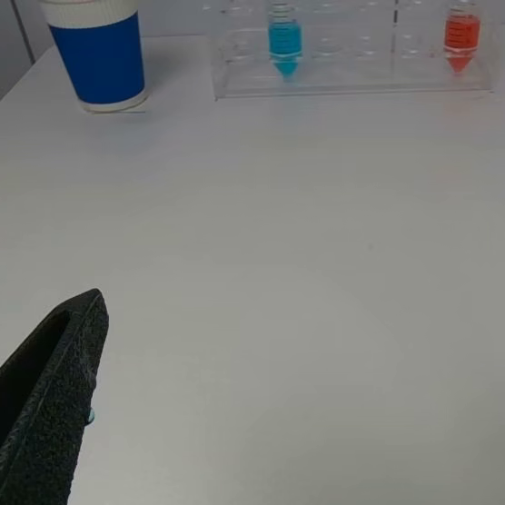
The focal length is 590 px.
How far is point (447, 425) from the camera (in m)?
0.252
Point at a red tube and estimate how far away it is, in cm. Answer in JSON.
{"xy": [461, 34], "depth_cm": 47.2}
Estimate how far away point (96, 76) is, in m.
0.476
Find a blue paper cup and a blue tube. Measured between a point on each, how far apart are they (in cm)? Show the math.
Blue paper cup: at (98, 49), depth: about 45.9 cm
Blue tube: at (285, 37), depth: about 49.3 cm
Gap across the image: about 14.9 cm
Depth gap = 49.3 - 45.9 = 3.4 cm
Distance = sqrt(gap across the image^2 + depth gap^2) = sqrt(14.9^2 + 3.4^2) = 15.3 cm
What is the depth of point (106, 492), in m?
0.237
